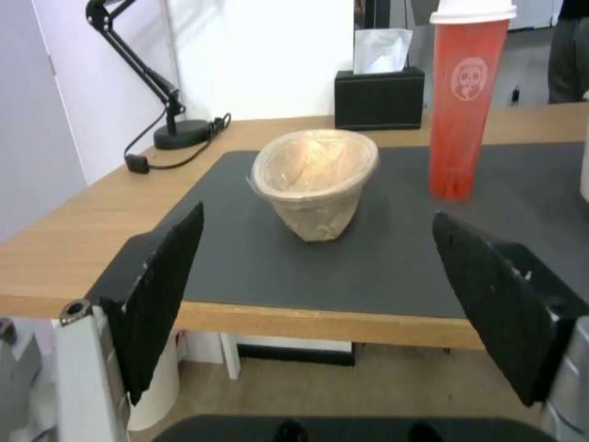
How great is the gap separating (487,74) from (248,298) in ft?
1.07

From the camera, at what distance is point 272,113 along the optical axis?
2.888ft

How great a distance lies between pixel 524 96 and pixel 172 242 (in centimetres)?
323.2

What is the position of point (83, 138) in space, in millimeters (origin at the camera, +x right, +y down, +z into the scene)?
(-683, -204, 965)

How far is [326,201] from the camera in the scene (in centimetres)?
28.8

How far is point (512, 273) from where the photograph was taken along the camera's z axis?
0.274ft

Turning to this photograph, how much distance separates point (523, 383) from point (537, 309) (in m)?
0.02

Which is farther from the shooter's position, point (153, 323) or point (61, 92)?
point (61, 92)

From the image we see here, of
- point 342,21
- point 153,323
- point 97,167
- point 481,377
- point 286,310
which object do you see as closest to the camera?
point 153,323

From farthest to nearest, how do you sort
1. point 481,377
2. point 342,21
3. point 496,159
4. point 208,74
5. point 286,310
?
point 481,377
point 208,74
point 342,21
point 496,159
point 286,310

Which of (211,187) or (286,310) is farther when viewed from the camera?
(211,187)

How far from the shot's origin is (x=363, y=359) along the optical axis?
1228mm

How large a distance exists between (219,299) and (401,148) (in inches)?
17.31

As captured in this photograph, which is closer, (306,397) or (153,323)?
(153,323)

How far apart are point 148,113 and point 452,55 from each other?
850mm

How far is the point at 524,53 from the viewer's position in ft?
7.92

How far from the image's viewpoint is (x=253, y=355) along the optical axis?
4.198 feet

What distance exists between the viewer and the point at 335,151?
432mm

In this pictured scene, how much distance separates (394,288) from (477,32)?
0.23 meters

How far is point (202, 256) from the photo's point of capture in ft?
1.16

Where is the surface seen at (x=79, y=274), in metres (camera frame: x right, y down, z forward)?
(-0.258, 0.047, 0.356)

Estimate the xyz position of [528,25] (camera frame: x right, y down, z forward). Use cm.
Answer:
(181.4, -114.1, 229.7)

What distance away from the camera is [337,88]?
0.67m
